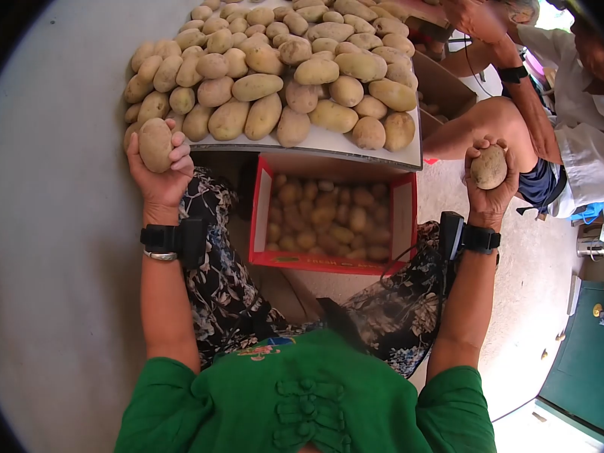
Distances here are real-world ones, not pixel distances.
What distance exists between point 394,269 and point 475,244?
0.700ft

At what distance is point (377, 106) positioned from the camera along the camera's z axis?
34.3cm

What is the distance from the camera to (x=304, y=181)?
68.7 centimetres

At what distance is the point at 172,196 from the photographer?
10.85 inches

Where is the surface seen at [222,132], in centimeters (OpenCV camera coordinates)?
(-12.9, -15.3, 34.1)

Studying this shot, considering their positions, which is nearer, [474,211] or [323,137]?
[474,211]

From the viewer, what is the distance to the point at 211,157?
2.254ft

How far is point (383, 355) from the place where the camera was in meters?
0.33

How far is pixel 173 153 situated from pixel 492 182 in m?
0.39

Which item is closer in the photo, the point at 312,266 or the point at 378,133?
the point at 378,133

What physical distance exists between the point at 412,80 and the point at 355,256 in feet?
1.53

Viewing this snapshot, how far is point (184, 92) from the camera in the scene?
12.36 inches

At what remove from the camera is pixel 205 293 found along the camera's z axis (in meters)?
0.33

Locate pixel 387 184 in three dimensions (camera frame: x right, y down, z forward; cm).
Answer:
(25.5, -12.9, 66.1)

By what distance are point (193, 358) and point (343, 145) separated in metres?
0.40

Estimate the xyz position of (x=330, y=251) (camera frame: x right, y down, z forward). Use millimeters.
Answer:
(78, 69, 632)

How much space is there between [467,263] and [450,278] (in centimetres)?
5.1

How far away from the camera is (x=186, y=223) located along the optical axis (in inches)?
10.86

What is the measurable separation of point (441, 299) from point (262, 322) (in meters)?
0.30

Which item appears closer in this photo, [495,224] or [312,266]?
[495,224]

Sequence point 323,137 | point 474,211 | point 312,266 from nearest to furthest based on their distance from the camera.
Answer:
point 474,211
point 323,137
point 312,266

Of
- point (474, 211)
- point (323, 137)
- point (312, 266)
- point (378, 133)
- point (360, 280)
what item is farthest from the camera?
point (360, 280)

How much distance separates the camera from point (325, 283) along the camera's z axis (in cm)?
74.4
